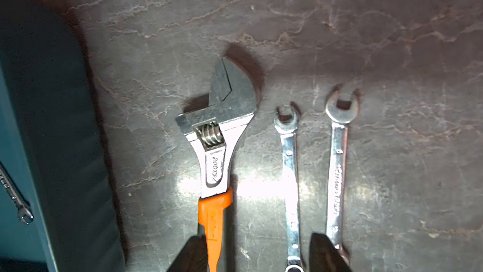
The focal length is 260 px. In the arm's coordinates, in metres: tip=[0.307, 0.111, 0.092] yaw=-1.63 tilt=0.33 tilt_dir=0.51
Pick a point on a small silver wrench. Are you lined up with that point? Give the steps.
Small silver wrench: pixel (286, 128)
Spot straight below the gripper: (279, 161)
Gap right in the picture: about 0.004 m
Gap up in the picture: about 0.022 m
Picture right, in the arm's axes = (cos(yaw), sin(yaw)) = (cos(-1.63), sin(-1.63)) = (-0.059, -0.998)
Picture up, in the arm's axes = (-sin(yaw), cos(yaw)) = (0.998, -0.059)
Move = gap right * picture right + gap up * picture up = 0.004 * (-0.059, -0.998) + 0.022 * (0.998, -0.059) = (0.022, -0.005) m
Goal = tip + move = (0.307, 0.111) + (0.022, -0.005) = (0.329, 0.106) m
Length of the move = sqrt(0.022^2 + (-0.005)^2) = 0.023 m
Lined up (within 0.02 m)? 0.023 >= 0.02, so no
